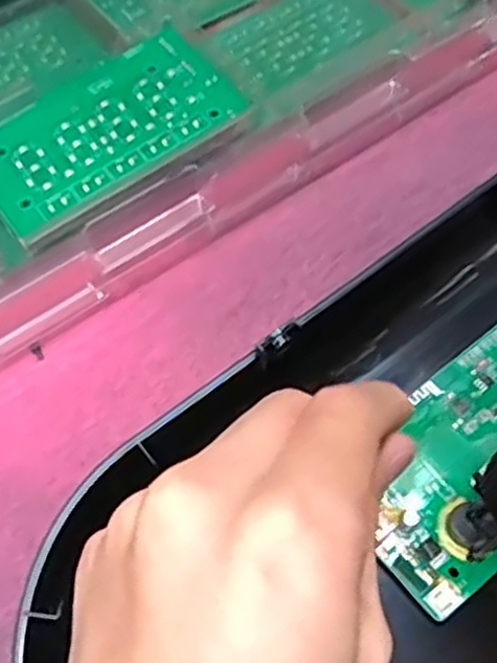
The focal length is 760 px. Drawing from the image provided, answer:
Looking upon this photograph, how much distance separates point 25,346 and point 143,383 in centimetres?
4.8

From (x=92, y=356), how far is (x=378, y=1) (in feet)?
0.712

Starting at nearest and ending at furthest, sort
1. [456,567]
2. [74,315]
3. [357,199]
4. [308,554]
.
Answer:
[308,554], [456,567], [74,315], [357,199]

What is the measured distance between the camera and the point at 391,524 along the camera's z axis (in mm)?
241

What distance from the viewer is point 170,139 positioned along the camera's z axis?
0.302 m

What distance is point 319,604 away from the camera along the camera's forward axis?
0.137 metres

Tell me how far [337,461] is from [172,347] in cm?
13.9

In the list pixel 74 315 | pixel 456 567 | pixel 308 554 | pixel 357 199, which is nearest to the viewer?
pixel 308 554

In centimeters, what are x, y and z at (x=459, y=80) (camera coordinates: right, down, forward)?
(9.5, -11.3, 35.2)

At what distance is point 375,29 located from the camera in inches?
13.88

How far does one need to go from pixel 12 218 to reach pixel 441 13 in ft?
0.705

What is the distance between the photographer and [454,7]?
353 mm

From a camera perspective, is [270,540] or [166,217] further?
[166,217]

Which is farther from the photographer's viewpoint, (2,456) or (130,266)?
(130,266)

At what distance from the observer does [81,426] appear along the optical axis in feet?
0.884

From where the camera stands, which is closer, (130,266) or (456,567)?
(456,567)

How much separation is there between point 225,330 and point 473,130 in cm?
15.0

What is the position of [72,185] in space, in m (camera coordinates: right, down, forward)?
(-0.068, -0.056, 0.291)

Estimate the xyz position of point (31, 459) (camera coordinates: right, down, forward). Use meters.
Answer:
(-0.076, 0.045, 0.262)

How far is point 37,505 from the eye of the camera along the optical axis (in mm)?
255

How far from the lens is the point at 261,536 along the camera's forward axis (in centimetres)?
13.7

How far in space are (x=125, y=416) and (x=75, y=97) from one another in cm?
13.6

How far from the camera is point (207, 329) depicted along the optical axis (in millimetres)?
289
